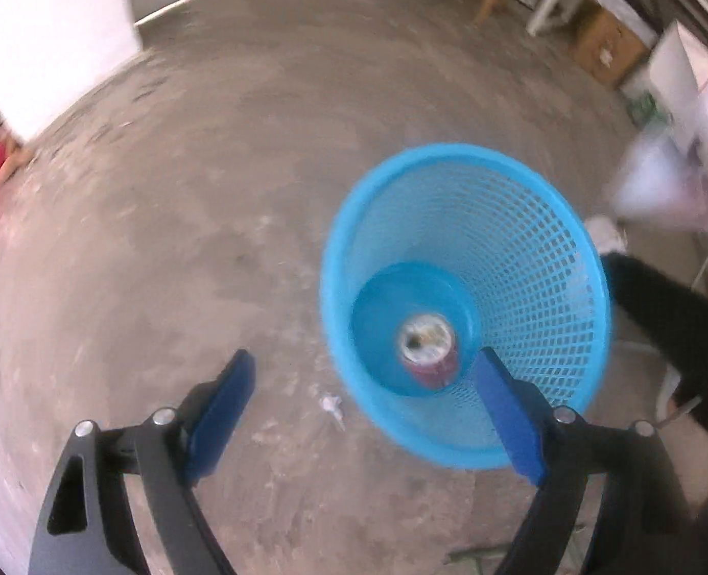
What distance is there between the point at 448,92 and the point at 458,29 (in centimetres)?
40.6

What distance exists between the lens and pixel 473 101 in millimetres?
588

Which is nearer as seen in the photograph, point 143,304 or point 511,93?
point 143,304

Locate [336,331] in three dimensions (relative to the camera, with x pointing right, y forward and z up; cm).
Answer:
(-1.1, 19.3, -2.7)

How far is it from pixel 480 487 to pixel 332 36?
3.192 feet

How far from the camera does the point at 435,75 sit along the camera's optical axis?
595 mm

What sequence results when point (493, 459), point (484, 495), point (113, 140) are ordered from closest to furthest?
point (493, 459)
point (484, 495)
point (113, 140)

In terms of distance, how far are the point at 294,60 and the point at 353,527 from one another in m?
0.858

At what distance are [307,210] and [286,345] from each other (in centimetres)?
19.8

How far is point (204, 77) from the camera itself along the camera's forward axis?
50.5 centimetres

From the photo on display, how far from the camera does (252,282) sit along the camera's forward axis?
1.360 feet

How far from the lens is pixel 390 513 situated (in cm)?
34.9

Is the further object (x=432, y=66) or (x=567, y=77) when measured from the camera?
(x=567, y=77)

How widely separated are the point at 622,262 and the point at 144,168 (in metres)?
0.829

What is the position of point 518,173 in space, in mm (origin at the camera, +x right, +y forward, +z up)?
(155, 254, 107)

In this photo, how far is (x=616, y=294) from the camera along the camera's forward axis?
0.388 metres

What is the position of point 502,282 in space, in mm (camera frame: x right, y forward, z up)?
(184, 360, 5)

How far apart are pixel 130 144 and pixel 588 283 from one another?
734 mm

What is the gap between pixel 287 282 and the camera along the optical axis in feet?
1.386

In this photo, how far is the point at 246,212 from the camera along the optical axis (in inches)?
17.36

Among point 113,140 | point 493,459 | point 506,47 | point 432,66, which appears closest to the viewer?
point 493,459

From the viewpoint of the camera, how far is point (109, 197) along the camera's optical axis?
0.412 m

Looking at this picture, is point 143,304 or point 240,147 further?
point 240,147
